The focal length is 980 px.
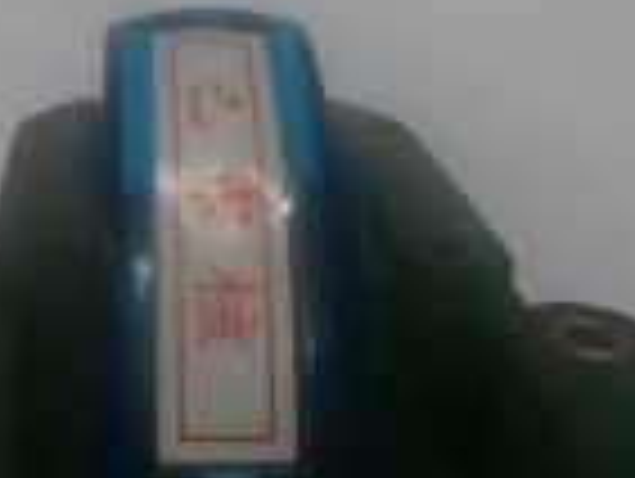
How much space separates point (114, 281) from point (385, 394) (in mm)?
25

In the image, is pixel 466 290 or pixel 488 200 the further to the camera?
pixel 488 200

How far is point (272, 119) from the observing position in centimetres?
9.4

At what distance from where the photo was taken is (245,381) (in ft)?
0.281

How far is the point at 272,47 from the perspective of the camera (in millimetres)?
97

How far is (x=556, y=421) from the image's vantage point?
0.069 metres

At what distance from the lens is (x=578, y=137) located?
17.0 centimetres

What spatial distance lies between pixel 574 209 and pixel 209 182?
89 mm

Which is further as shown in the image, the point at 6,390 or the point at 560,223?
the point at 560,223

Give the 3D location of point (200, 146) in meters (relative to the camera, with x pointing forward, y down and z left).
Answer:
(0.091, -0.009, 0.011)

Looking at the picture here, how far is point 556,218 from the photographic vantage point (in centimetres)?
16.3

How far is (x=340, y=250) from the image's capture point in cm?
9.1

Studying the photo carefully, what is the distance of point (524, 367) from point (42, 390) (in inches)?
1.43

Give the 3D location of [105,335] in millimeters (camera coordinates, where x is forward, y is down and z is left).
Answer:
(82, 8, 18)

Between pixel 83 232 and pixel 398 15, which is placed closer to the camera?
pixel 83 232

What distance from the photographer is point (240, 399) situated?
0.085 m

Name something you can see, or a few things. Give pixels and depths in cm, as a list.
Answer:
- blue stamp (218,272): 8.7 cm
